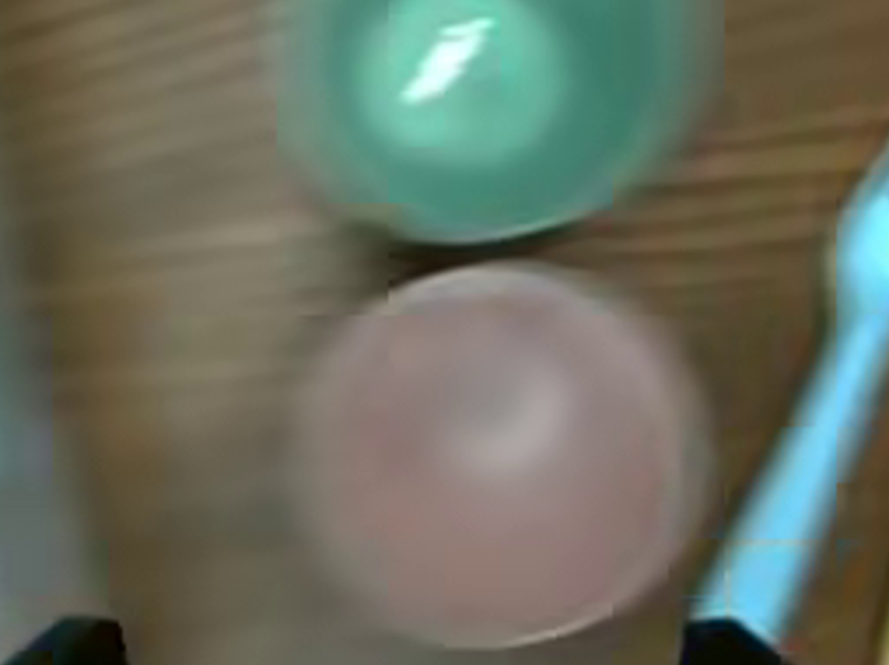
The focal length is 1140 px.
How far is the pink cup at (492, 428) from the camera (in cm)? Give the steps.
Physical size ≈ 7.6 cm
Edge pixels: (463, 272), (532, 640)
Size in the image = sqrt((532 - 463)^2 + (640 - 272)^2) = 374 px
Distance = focal length * physical size / size in the image = 1140 * 7.6 / 374 = 23.2 cm
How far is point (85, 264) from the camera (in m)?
0.307
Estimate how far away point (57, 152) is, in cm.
30.4
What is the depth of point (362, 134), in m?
0.237
